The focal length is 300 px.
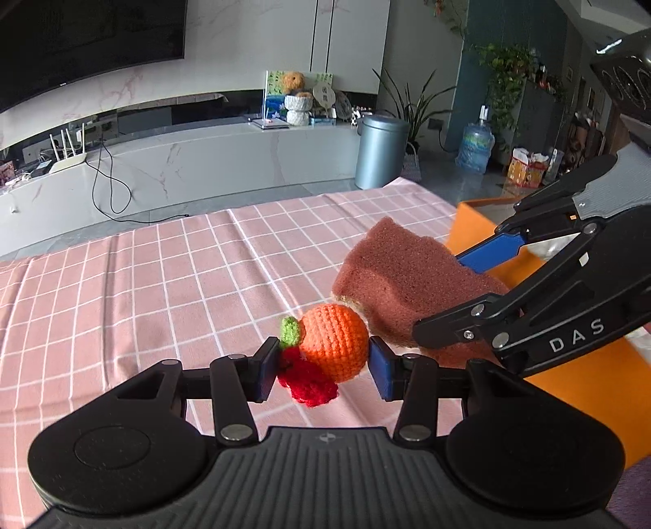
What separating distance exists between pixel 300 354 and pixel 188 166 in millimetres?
1339

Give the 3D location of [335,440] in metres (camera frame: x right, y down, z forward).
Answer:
(0.002, 0.037, 0.059)

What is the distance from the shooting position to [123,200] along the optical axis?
1125 millimetres

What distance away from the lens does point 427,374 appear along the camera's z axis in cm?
8.7

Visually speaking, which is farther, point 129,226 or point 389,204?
point 129,226

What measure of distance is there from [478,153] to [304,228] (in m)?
2.25

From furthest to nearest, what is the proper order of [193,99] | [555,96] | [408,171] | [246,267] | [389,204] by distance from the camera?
1. [555,96]
2. [408,171]
3. [193,99]
4. [389,204]
5. [246,267]

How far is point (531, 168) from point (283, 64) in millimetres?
2150

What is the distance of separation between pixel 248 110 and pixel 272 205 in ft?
4.14

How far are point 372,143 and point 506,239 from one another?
1.40 metres

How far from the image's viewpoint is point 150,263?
1.064 ft

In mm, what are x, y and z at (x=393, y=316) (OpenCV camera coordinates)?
(35, 24, 158)

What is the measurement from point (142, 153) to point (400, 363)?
54.12 inches

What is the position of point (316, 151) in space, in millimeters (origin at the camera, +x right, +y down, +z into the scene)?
(-56, -618, 1485)

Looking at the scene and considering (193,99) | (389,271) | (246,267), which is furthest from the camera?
(193,99)

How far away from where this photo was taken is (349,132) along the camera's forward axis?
150.0cm

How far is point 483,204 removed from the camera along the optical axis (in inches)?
10.97

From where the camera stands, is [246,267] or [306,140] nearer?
[246,267]

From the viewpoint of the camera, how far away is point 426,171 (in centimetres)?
195.4

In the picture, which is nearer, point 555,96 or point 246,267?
point 246,267

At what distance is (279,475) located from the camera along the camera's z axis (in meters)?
0.05

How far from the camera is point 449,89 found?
5.985 feet

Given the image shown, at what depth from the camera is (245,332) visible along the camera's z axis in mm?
265
